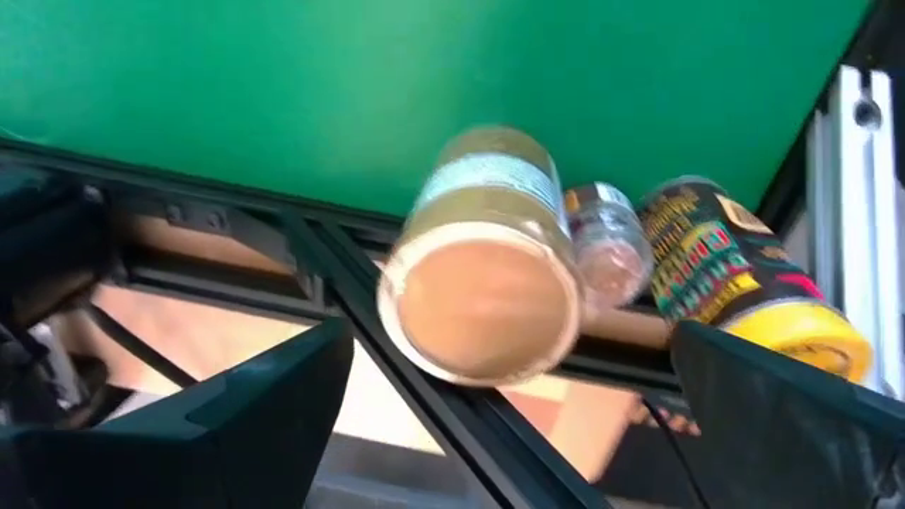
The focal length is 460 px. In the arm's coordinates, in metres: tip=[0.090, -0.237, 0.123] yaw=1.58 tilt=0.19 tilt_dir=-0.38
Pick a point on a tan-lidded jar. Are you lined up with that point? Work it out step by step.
Tan-lidded jar: pixel (487, 276)
Where the gripper would land: (498, 287)
Error right in the picture: about -0.003 m
Error up in the picture: about 0.004 m
Picture right, in the arm's axes = (cos(yaw), sin(yaw)) = (cos(1.58), sin(1.58)) = (-0.009, 1.000)
Picture up, in the arm's axes = (-sin(yaw), cos(yaw)) = (-1.000, -0.009)
Move = error right * picture right + error up * picture up = -0.003 * (-0.009, 1.000) + 0.004 * (-1.000, -0.009) = (-0.004, -0.003) m
Goal = tip + move = (0.090, -0.237) + (-0.004, -0.003) = (0.086, -0.240) m
Length of the move = sqrt((-0.004)^2 + (-0.003)^2) = 0.005 m
Lined up (within 0.02 m)? 0.005 < 0.02, so yes
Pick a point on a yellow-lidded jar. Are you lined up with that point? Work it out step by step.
Yellow-lidded jar: pixel (736, 269)
Where the gripper would land: (498, 287)
Error right in the picture: about 0.081 m
Error up in the picture: about -0.009 m (measured in the arm's xy plane; from this camera angle, the point appears above the landing spot)
Picture right, in the arm's axes = (cos(yaw), sin(yaw)) = (cos(1.58), sin(1.58)) = (-0.009, 1.000)
Picture up, in the arm's axes = (-sin(yaw), cos(yaw)) = (-1.000, -0.009)
Move = error right * picture right + error up * picture up = 0.081 * (-0.009, 1.000) + (-0.009) * (-1.000, -0.009) = (0.008, 0.081) m
Goal = tip + move = (0.090, -0.237) + (0.008, 0.081) = (0.098, -0.156) m
Length of the move = sqrt(0.008^2 + 0.081^2) = 0.081 m
Lined up (within 0.02 m)? 0.081 >= 0.02, so no
